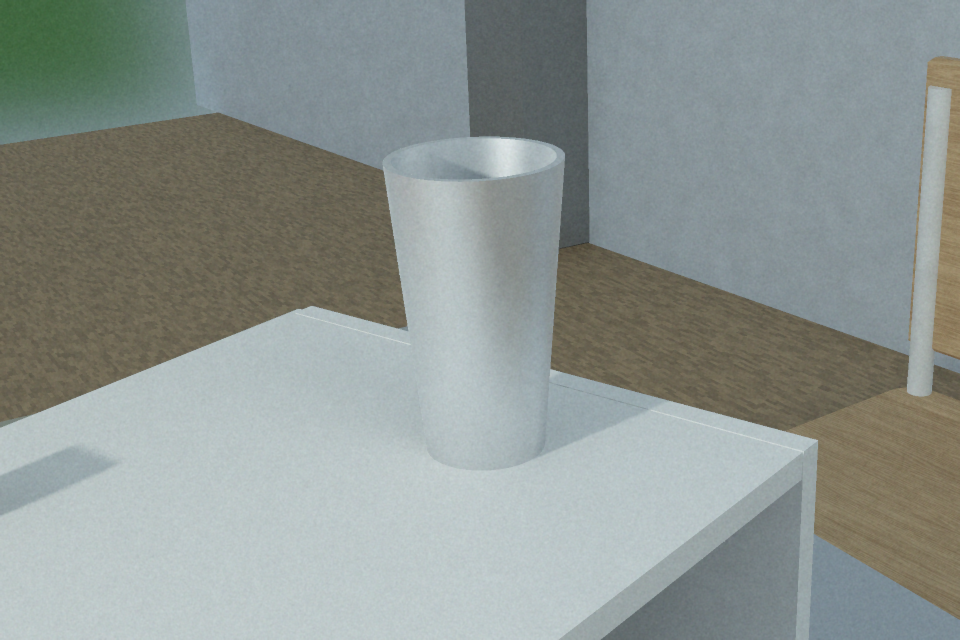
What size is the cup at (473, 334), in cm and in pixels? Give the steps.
True span ~ 12.7 cm
Edge pixels: (473, 137), (473, 469)
Apparent span = 469 - 137 = 332 px
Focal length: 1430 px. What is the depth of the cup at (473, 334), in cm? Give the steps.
Distance from the camera = focal length * true span / apparent span = 1430 * 12.7 / 332 = 54.7 cm
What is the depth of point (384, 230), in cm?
397.2
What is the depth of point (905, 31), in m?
2.79
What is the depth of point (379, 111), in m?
4.53
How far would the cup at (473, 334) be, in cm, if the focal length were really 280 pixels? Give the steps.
Distance from the camera = focal length * true span / apparent span = 280 * 12.7 / 332 = 10.7 cm
